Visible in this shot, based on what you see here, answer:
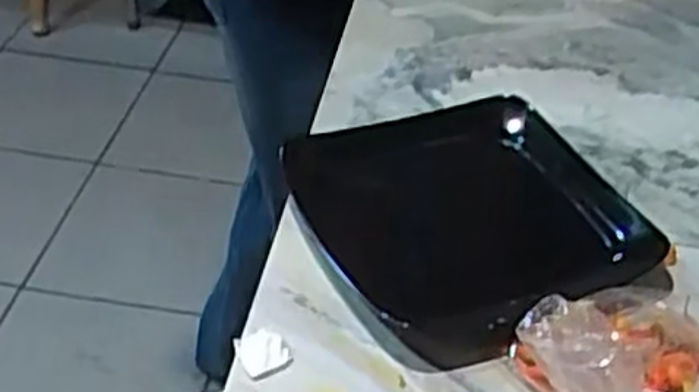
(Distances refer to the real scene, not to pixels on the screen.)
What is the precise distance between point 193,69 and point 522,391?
76.93 inches

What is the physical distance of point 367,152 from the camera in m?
0.755

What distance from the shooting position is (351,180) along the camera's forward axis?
0.744 meters

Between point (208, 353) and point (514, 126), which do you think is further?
point (208, 353)

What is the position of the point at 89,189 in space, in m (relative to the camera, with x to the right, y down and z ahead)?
(-0.563, -0.014, 2.155)

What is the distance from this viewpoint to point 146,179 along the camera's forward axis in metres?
2.181

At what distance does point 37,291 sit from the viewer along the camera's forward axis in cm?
188.3

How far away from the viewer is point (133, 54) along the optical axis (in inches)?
103.13

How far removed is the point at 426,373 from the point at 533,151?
0.229 meters

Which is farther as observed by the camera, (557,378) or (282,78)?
(282,78)

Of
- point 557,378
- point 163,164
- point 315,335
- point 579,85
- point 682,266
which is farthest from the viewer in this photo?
point 163,164

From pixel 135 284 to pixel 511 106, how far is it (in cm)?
128.5

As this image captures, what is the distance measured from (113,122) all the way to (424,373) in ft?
5.948

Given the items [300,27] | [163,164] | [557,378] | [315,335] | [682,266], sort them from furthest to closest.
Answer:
[163,164] → [300,27] → [682,266] → [315,335] → [557,378]

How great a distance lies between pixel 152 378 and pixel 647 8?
1107 millimetres

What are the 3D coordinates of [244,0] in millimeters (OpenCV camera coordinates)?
(-135, -252, 1282)

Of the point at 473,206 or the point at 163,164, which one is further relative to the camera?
the point at 163,164

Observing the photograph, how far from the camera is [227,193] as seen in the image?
7.159ft

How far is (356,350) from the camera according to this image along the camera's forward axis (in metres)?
0.618

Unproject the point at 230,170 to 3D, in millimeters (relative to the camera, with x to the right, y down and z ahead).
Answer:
(-263, -57, 2190)

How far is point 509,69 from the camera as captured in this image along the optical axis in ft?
2.893

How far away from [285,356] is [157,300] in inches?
52.01

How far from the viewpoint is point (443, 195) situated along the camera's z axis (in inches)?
29.10
